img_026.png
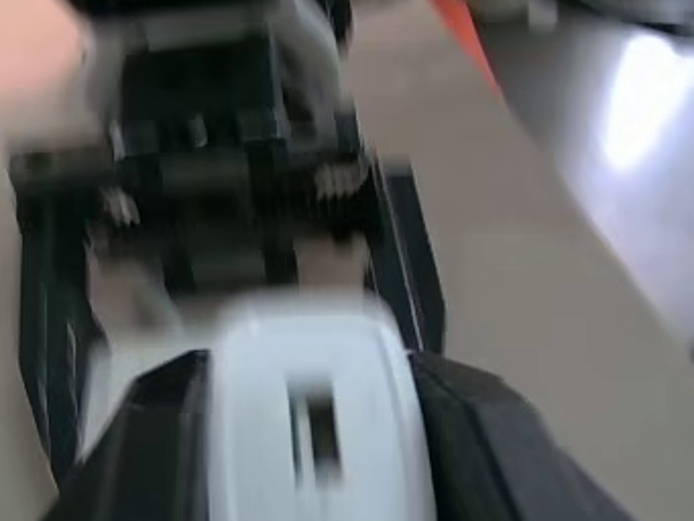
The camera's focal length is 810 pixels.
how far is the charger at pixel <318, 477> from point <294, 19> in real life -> about 11.4 cm
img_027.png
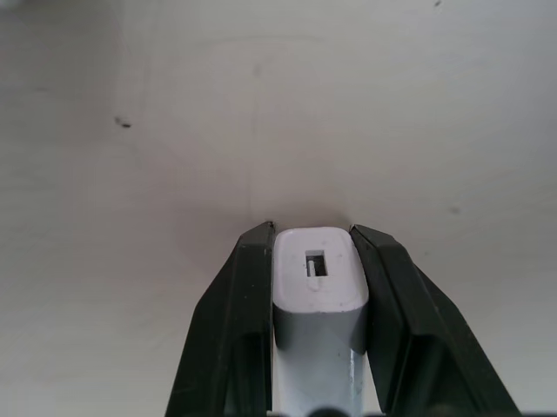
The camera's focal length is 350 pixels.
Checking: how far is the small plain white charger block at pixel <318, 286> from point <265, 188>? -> about 3.0 cm
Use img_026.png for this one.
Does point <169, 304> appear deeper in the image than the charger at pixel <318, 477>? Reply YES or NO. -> YES
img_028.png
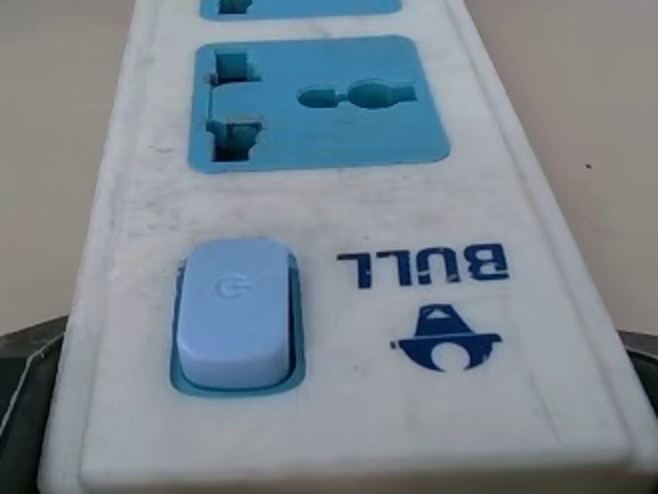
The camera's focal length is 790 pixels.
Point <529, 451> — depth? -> about 6.6 cm
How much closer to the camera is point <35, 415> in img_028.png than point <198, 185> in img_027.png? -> 2.3 cm
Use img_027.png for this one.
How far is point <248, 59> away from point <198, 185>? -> about 3.4 cm
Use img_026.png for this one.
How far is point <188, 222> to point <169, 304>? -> about 1.9 cm
